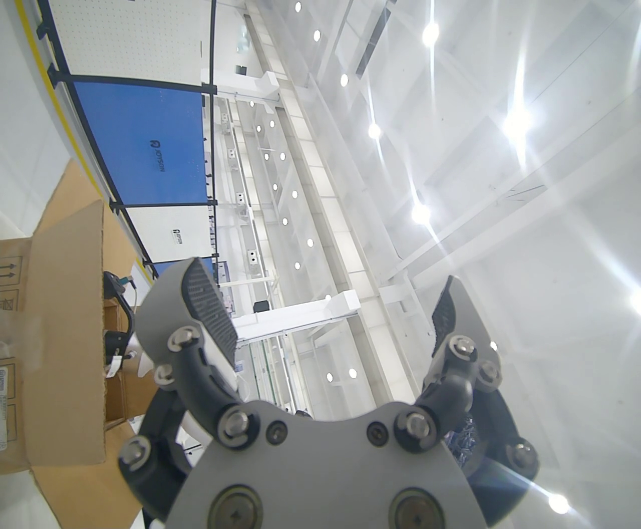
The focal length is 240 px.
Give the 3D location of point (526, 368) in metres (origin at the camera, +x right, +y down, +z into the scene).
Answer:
(2.801, 1.478, 3.227)

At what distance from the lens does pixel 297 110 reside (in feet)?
21.130

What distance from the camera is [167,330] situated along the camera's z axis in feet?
0.264

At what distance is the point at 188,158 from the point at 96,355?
109.57 inches

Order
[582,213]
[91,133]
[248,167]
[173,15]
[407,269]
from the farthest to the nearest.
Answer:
[248,167] → [407,269] → [582,213] → [91,133] → [173,15]

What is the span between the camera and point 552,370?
293.6cm

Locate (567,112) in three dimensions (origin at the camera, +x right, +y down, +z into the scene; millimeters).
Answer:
(2634, -1674, 2347)

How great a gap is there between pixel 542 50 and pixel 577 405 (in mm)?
4332

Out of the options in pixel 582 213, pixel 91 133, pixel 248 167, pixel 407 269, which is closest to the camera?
pixel 91 133

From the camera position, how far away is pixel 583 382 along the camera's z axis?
2.641 meters

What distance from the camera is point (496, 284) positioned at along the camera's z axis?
11.258ft

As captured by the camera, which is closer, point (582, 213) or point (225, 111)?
point (582, 213)

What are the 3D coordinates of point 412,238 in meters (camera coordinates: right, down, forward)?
(1.595, -0.481, 4.483)

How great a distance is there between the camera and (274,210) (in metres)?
7.679

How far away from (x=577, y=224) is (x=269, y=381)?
7091 mm

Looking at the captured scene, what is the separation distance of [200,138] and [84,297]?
2.603 meters

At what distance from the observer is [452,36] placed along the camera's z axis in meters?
3.215

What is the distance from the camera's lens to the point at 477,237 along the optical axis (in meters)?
3.493

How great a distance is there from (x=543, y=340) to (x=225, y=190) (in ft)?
26.555

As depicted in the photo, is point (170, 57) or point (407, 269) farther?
point (407, 269)

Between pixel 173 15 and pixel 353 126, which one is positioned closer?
pixel 173 15

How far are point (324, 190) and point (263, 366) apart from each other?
5152 mm

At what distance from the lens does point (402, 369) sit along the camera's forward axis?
15.407 ft
